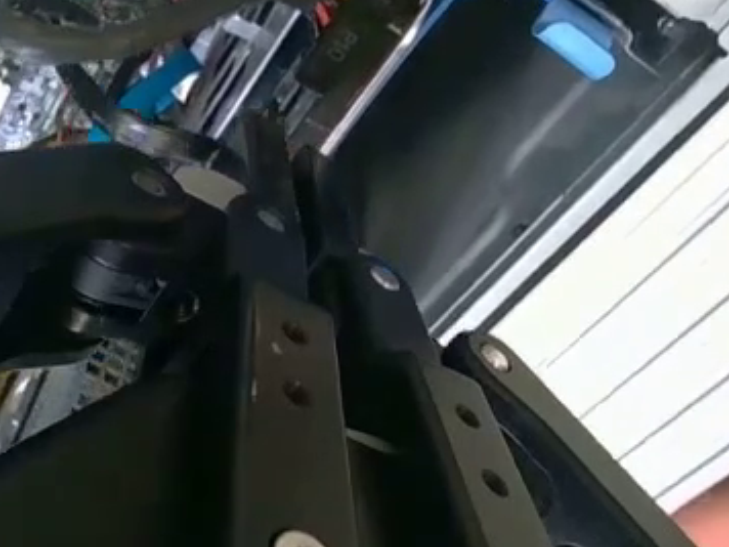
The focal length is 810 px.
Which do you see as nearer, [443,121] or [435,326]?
[435,326]

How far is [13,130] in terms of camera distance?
31.4cm

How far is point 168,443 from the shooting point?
0.08 metres

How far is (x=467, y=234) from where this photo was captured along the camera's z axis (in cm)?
21.0

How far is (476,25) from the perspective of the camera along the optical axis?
267 millimetres

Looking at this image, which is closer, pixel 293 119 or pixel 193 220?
pixel 193 220

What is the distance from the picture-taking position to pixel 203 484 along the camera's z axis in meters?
0.08

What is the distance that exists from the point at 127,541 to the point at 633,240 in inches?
13.41

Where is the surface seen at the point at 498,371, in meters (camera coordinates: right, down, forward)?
(0.018, 0.014, 0.120)

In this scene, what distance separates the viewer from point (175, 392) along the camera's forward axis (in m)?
0.09

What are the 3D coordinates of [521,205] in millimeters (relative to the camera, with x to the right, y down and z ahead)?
(36, -16, 196)

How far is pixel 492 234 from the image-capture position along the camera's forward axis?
200 millimetres

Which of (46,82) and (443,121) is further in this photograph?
(46,82)

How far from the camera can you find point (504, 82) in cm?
23.2

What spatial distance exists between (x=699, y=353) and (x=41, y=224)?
385 mm

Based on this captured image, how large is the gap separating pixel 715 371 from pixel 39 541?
0.41m

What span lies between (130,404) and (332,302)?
0.152 ft

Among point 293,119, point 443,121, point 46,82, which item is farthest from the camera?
point 46,82

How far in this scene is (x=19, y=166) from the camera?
0.10m

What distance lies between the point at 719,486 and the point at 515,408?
21.03 inches

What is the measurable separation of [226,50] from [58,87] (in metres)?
0.12

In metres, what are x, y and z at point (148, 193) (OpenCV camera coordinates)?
(-0.029, -0.011, 0.108)

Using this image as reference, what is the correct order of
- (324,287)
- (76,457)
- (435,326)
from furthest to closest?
(435,326)
(324,287)
(76,457)
